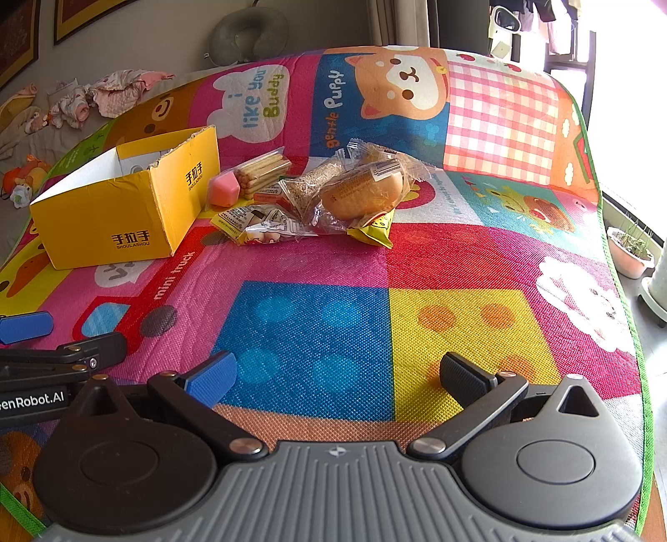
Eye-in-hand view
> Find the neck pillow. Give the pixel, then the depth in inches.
(x=250, y=33), 36 in
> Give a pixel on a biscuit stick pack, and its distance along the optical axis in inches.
(x=263, y=170), 12 in
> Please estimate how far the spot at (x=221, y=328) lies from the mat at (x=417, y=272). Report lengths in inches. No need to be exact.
5 in.
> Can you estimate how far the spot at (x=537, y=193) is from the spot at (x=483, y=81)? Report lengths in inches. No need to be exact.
8 in.
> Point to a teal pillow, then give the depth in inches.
No teal pillow visible.
